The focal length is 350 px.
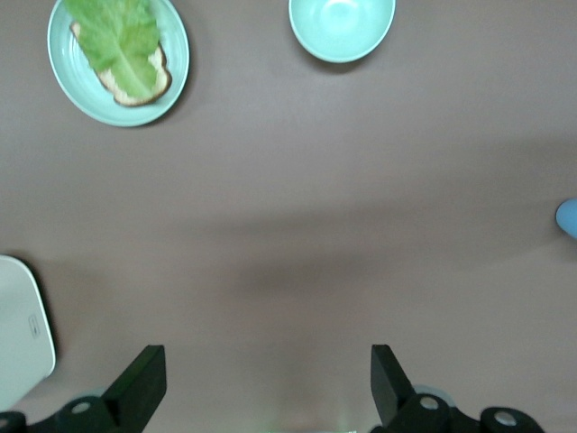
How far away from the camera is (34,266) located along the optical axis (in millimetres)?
593

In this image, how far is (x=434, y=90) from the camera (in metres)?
0.514

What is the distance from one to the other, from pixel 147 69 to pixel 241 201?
0.232 meters

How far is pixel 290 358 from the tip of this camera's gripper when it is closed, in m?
0.492

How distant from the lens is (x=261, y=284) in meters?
0.590

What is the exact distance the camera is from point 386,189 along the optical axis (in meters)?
0.549

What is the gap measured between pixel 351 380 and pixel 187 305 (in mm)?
320

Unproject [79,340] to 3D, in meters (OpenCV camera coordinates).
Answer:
(-0.381, 0.216, 0.623)

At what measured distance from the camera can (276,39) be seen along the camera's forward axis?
504 millimetres

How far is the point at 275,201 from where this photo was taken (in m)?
0.558

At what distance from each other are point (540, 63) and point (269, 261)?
1.644 ft

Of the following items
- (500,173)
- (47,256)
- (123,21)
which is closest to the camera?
(123,21)

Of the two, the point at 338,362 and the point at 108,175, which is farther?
the point at 338,362

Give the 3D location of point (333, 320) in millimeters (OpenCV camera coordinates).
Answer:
(72, 173, 601)

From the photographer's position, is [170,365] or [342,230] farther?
[170,365]

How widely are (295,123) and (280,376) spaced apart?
44.2cm

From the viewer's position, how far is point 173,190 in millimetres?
558

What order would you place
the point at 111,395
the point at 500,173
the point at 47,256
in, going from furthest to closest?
the point at 47,256
the point at 500,173
the point at 111,395

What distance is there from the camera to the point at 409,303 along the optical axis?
591mm

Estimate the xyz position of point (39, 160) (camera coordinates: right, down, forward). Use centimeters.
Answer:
(-40.2, -9.6, 55.2)

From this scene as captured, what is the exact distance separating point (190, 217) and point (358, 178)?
0.276 meters

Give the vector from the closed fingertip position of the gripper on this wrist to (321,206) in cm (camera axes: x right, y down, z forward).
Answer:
(5.8, -8.5, 39.3)

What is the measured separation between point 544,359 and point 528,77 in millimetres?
475

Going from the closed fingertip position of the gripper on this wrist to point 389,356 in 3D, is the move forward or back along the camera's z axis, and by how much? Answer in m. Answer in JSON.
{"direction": "back", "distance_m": 0.029}

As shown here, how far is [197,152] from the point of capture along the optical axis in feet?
1.781

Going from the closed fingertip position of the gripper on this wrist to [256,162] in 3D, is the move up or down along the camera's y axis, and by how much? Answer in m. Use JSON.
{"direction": "up", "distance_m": 0.152}

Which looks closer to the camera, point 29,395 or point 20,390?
point 20,390
